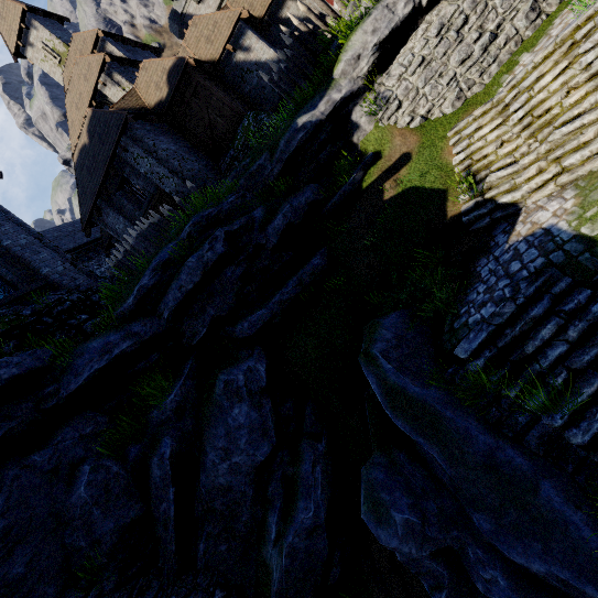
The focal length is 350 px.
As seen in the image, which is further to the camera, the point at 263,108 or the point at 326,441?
the point at 263,108

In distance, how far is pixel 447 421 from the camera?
592 centimetres

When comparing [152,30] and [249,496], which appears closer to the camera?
[249,496]

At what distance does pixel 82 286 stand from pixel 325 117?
10157 mm

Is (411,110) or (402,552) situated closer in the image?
(402,552)

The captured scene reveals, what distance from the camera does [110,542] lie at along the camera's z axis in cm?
738

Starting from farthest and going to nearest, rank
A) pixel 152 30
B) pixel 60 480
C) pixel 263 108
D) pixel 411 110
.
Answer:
pixel 152 30 > pixel 263 108 > pixel 411 110 > pixel 60 480

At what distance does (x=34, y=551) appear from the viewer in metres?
6.97

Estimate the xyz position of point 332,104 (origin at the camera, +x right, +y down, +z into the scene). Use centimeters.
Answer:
(108, -642, 1162)

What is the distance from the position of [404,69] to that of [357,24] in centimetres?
222

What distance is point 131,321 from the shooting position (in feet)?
31.9

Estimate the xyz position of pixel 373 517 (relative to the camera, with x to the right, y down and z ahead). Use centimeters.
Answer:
(119, 349, 564)

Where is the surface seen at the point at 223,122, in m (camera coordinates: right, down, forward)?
(-3.99, -9.20, 18.38)

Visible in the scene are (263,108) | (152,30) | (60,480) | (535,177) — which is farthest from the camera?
(152,30)

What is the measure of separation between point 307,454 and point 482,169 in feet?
28.4

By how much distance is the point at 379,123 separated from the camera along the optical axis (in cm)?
1196

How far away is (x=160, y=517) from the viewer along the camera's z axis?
26.3 ft

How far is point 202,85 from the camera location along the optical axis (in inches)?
700

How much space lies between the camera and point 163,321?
9.66 meters

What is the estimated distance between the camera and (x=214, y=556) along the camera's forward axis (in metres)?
8.40

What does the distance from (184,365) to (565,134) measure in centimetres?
1054

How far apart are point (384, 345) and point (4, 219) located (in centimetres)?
1347

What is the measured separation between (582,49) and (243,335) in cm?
1020
